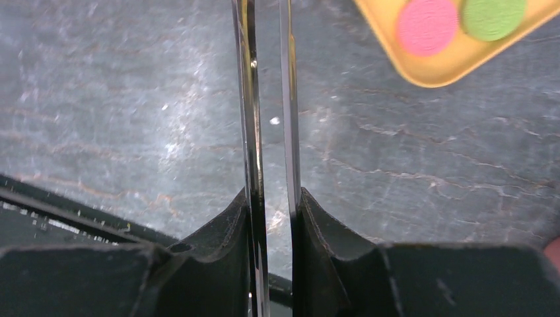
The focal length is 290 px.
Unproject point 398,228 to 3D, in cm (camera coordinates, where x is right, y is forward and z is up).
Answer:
(11.7, 27.8, -6.8)

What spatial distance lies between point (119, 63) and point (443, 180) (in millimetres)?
307

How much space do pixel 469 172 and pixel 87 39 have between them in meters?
0.36

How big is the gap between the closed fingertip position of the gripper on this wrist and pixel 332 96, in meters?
0.13

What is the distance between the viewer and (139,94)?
24.9 cm

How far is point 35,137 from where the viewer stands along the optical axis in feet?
0.87

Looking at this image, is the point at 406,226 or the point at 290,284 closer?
the point at 406,226

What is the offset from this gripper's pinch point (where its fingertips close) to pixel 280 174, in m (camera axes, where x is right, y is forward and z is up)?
(0.004, 0.117, 0.003)

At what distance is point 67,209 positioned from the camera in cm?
28.7

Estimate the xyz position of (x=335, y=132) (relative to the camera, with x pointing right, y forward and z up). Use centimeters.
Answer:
(5.0, 25.3, 2.4)

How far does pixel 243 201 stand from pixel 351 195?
0.565ft

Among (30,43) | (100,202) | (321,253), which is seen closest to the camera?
(321,253)

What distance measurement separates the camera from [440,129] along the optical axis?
0.816 ft

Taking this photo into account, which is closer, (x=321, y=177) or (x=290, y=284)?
(x=321, y=177)

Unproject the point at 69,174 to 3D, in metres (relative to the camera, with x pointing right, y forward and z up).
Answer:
(-0.203, 0.274, -0.015)

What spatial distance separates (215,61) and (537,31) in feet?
0.85

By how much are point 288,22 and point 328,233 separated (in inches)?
7.63

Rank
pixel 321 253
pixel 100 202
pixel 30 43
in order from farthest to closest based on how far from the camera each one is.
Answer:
1. pixel 100 202
2. pixel 30 43
3. pixel 321 253

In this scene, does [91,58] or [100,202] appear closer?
[91,58]

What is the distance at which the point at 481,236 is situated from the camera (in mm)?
277

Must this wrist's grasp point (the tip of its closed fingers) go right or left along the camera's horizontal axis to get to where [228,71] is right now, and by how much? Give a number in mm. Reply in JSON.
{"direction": "left", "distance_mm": 40}

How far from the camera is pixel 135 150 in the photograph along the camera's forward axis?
26.4 cm

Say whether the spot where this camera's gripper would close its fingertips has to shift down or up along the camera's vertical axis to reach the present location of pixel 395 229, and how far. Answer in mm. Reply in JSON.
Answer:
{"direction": "down", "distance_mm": 51}

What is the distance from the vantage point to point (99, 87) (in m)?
0.25

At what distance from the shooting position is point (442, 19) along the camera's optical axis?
0.703 ft

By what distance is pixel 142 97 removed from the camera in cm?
25.0

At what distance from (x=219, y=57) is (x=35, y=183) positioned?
0.22 metres
